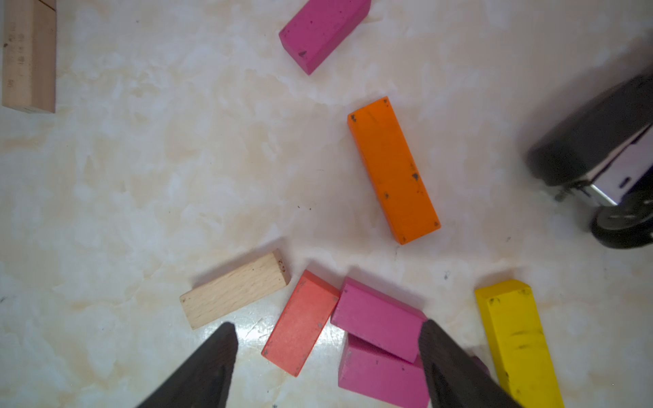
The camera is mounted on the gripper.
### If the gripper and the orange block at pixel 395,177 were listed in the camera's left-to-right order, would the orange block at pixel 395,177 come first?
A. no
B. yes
A.

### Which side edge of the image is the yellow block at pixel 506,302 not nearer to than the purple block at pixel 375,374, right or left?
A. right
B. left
B.

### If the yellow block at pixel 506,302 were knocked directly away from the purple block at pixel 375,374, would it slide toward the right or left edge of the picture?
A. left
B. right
B.

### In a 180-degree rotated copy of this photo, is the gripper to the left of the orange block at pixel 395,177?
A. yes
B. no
B.

